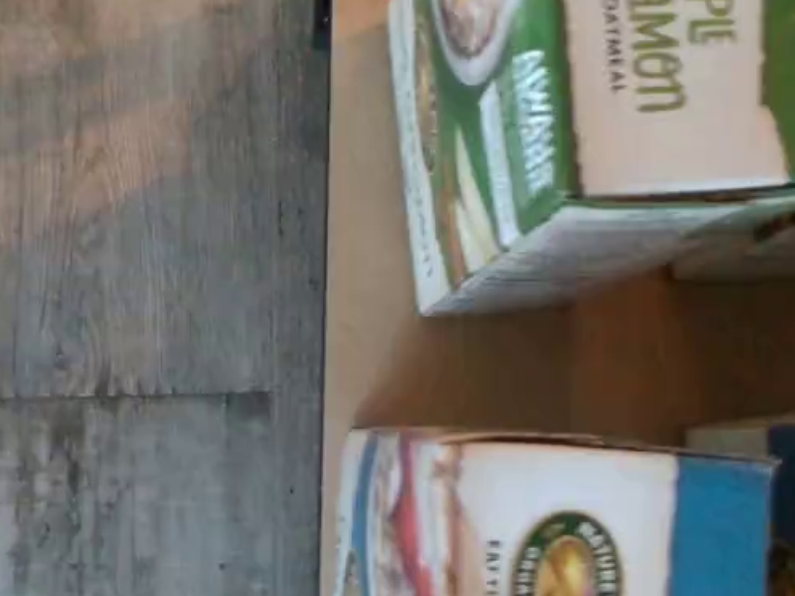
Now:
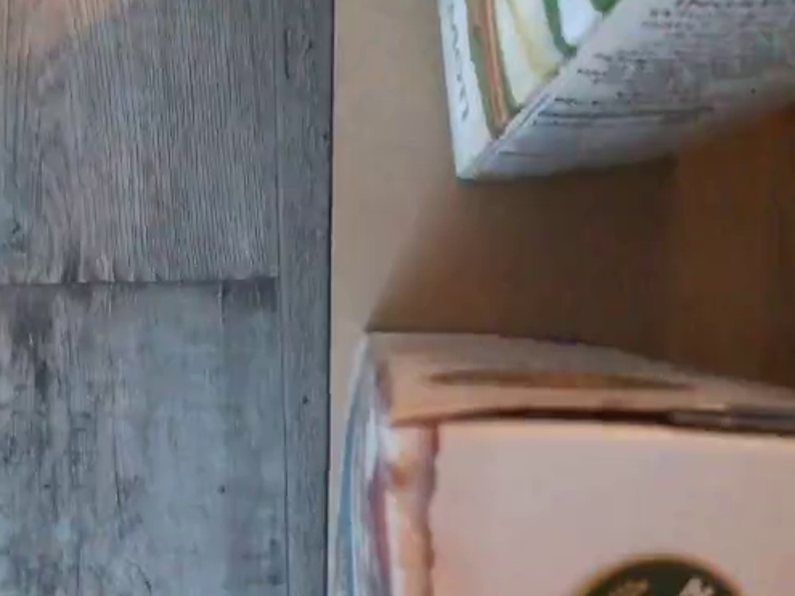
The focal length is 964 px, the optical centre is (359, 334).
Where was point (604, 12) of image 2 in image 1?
[524, 234]
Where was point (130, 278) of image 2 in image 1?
[151, 392]
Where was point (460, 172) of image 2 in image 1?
[422, 311]
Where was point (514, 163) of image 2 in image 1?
[464, 306]
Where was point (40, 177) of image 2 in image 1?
[80, 311]
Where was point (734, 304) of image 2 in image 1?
[621, 410]
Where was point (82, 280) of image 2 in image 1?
[111, 394]
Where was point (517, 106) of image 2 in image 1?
[470, 273]
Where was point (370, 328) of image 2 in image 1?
[355, 426]
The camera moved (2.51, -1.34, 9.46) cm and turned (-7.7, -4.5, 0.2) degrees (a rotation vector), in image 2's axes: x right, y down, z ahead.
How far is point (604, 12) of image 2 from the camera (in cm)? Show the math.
In image 1: (524, 234)
Lens distortion: small
With the camera's turn undone = (524, 234) rotated by (7.7, 4.5, -0.2) degrees = (608, 97)
Disparity in y = 97 − 12 = 85 px
Pixels from centre = 97 − 334 = -237 px
Depth = (focal length × move down − pixels from centre × move ahead) / disparity = (964 × (-1.34) − (-237) × 9.46) / 85 = (-1291.76 − (-2242.02)) / 85 = 950.26 / 85 = 11.2 cm
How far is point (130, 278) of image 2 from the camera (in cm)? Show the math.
In image 1: (151, 392)
Lens distortion: small
With the camera's turn undone = (151, 392) rotated by (7.7, 4.5, -0.2) degrees = (229, 263)
Disparity in x = 229 − 130 = 99 px
Pixels from centre = 229 − 359 = -130 px
Depth = (focal length × move right − pixels from centre × move ahead) / disparity = (964 × 2.51 − (-130) × 9.46) / 99 = (2419.64 − (-1229.8)) / 99 = 3649.44 / 99 = 36.9 cm
